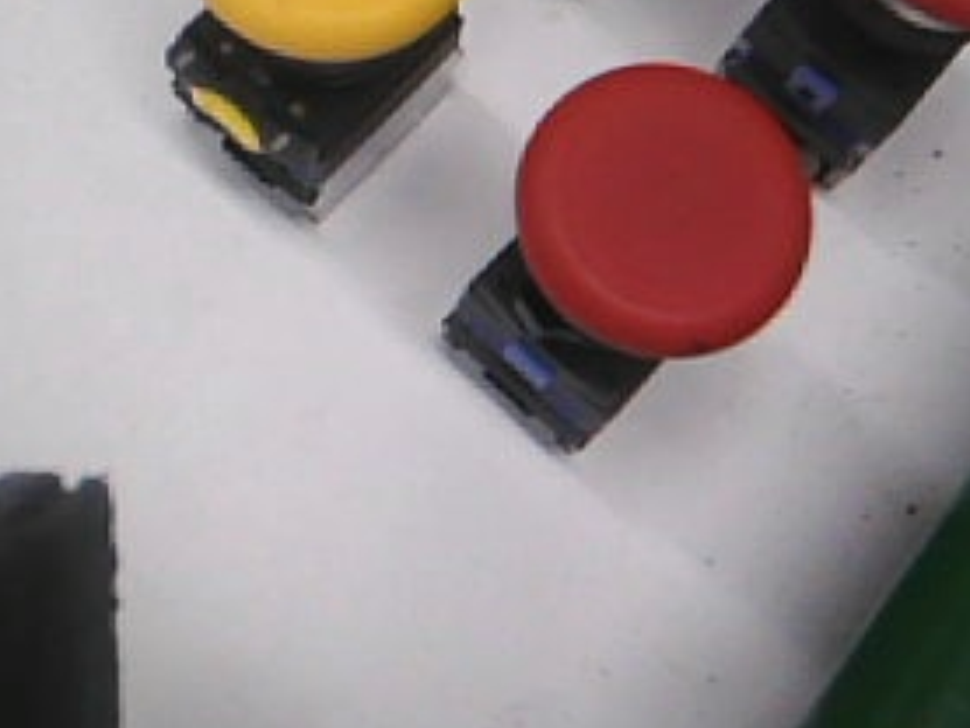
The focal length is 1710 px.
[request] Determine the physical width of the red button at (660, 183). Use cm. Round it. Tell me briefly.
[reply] The red button at (660, 183) is approximately 4 cm in width.
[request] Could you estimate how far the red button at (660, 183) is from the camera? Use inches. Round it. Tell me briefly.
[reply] The camera sees the red button at (660, 183) at a depth of 8 in.
